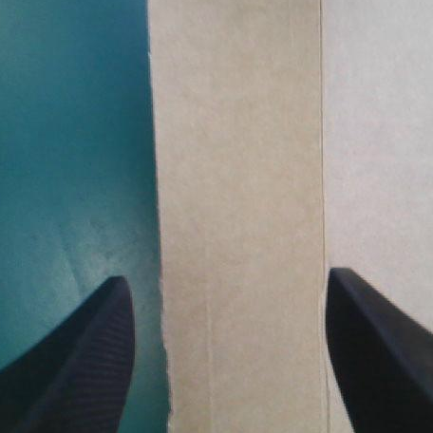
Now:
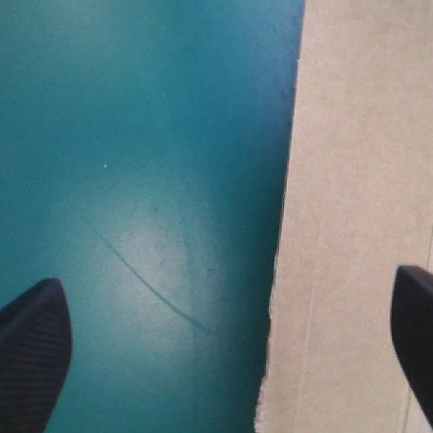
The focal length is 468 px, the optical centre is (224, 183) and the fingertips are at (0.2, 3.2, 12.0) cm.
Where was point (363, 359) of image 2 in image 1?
[274, 366]
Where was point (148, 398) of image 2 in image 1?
out of view
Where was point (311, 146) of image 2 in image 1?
[181, 150]
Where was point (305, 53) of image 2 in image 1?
[156, 45]
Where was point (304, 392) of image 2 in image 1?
[216, 416]
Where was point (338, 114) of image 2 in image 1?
[205, 111]
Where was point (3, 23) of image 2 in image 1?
out of view
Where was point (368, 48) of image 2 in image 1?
[228, 34]
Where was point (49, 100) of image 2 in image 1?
out of view
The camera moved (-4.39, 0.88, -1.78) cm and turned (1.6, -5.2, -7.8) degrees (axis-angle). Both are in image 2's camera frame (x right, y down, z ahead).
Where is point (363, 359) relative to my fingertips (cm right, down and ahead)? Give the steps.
Same point in image 1: (274, 366)
Lens distortion: small
With the camera's turn undone = (274, 366) rotated by (-1.6, 5.2, 7.8) degrees = (291, 392)
Parallax in x = 291 - 363 = -72 px
Pixels from centre = 291 - 224 = 67 px
Depth = (focal length * move right - pixels from centre * move ahead) / parallax = (468 * (-4.39) - 67 * (-1.78)) / (-72) = (-2054.52 - (-119.26)) / (-72) = -1935.26 / (-72) = 26.9 cm
Right of the camera = (x - centre x) * depth / focal length = (363 - 224) * 26.9 / 468 = 8.0 cm
Down from the camera = (y - centre y) * depth / focal length = (359 - 183) * 26.9 / 468 = 10.1 cm
From the fingertips = (right, down, depth) - fingertips = (8.0, 10.1, 26.9) - (0.2, 3.2, 12.0) = (7.8, 6.9, 14.9) cm
If I closed now, would that point be between the fingertips? no
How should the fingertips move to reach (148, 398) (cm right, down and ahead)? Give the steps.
Same point in image 1: out of view, so can't triangulate
Estimated depth ~ 29.9 cm
Right of the camera = (x - centre x) * depth / focal length = (148 - 224) * 29.9 / 468 = -4.9 cm
Down from the camera = (y - centre y) * depth / focal length = (398 - 183) * 29.9 / 468 = 13.7 cm
From the fingertips = (right, down, depth) - fingertips = (-4.9, 13.7, 29.9) - (0.2, 3.2, 12.0) = (-5.1, 10.5, 17.9) cm
If I closed now, would that point be between the fingertips? no
